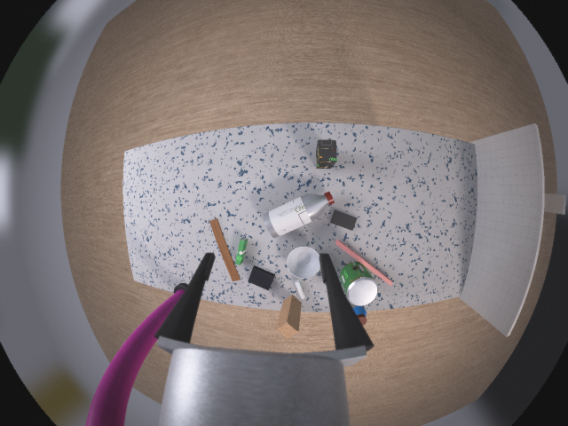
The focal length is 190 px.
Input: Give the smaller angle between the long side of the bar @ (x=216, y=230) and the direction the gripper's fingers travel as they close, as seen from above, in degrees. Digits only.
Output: 71
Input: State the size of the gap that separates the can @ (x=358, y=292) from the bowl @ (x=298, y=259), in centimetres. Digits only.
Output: 6.3
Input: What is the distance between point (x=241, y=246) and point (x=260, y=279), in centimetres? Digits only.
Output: 10.5
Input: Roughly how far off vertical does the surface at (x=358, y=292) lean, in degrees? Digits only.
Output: 90
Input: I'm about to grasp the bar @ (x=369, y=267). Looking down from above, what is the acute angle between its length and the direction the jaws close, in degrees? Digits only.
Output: 36
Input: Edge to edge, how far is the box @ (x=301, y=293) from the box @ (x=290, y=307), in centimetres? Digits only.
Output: 1.4
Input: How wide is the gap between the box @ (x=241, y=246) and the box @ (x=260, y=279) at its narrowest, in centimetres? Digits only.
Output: 3.3
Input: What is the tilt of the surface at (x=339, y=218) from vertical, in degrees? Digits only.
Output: 90
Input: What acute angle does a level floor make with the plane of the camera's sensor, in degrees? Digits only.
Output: 9
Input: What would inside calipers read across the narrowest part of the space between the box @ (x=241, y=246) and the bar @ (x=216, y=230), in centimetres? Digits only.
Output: 1.6
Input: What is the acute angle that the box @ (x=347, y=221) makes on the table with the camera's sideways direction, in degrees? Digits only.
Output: 19
